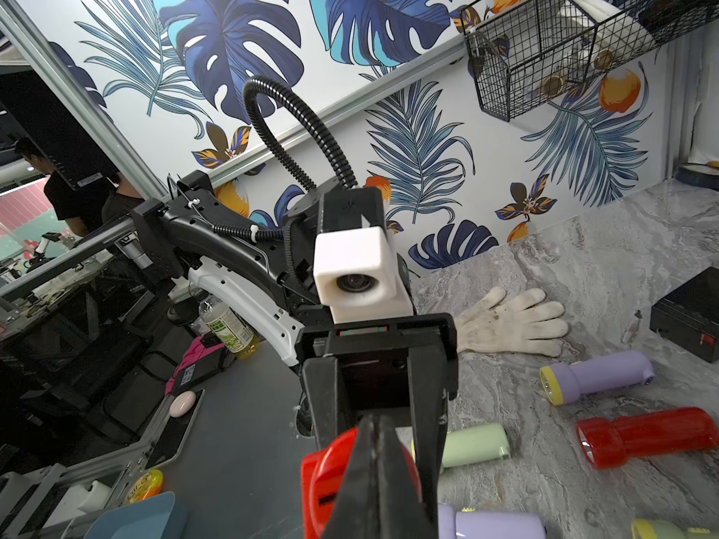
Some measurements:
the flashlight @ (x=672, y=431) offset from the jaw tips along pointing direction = 5.8 inches
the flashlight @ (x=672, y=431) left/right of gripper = right
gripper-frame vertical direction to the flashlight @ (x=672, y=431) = down
